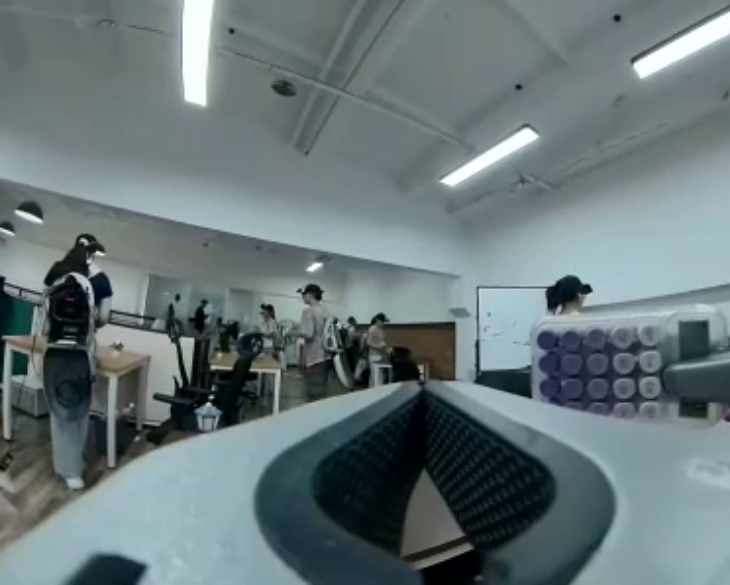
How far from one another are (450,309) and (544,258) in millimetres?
1716

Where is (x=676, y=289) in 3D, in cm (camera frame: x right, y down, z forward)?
(283.4, 9.8, 186.5)

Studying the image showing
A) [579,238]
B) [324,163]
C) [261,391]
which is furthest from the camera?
[261,391]

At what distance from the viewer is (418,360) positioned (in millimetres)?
5538

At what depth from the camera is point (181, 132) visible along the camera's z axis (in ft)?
9.49

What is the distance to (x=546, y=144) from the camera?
258.5 centimetres

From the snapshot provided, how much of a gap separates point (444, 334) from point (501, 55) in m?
4.17

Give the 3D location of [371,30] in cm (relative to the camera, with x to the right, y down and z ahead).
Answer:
(-1.7, -200.4, 175.4)

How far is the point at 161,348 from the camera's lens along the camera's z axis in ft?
8.78

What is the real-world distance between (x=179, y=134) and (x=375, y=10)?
8.387 feet

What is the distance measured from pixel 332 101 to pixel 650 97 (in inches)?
124.17

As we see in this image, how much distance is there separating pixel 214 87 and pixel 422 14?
7.516 ft

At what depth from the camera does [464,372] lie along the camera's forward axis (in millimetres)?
4327

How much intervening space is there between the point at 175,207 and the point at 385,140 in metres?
2.50

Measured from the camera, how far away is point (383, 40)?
5.859ft

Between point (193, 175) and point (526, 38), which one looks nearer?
point (526, 38)

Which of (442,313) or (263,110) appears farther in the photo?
(442,313)

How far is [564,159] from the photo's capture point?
272.9cm

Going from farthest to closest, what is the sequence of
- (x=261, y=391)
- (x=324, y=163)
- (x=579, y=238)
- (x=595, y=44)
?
1. (x=261, y=391)
2. (x=324, y=163)
3. (x=579, y=238)
4. (x=595, y=44)

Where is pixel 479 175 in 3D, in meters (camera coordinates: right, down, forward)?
(1.532, -1.561, 3.559)

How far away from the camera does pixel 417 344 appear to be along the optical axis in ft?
18.46

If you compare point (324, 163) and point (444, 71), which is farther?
point (324, 163)

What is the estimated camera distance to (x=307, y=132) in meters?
3.24
